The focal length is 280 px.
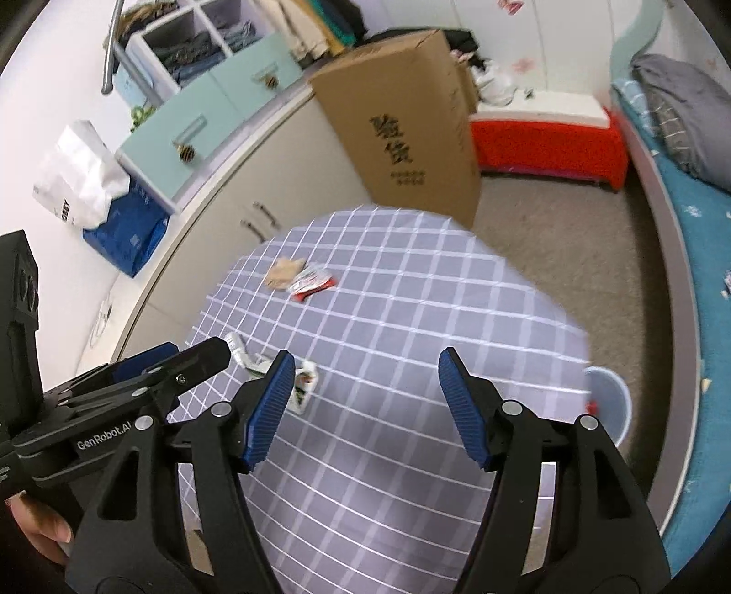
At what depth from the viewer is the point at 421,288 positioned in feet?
1.030

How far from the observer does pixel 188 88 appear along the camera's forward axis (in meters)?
0.565

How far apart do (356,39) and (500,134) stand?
76.4 centimetres

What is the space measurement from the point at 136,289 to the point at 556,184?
1.731 metres

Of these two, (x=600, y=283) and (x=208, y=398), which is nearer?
(x=208, y=398)

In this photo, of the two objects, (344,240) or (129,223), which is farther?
(129,223)

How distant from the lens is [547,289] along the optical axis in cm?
90.7

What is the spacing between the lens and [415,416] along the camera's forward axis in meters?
0.239

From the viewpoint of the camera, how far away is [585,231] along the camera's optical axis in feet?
3.085

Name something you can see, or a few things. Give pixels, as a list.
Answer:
- trash bin [609, 402]

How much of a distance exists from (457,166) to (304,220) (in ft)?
1.945

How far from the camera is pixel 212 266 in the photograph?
697 millimetres

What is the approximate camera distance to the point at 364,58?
67.8 cm

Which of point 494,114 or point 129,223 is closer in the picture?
point 129,223

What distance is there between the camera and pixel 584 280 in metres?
0.853

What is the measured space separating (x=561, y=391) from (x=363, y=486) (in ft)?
0.664

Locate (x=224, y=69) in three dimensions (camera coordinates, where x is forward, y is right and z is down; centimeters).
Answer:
(63.1, -46.7, -69.2)

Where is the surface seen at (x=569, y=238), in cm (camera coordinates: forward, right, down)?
(96.4, 86.0, -18.4)
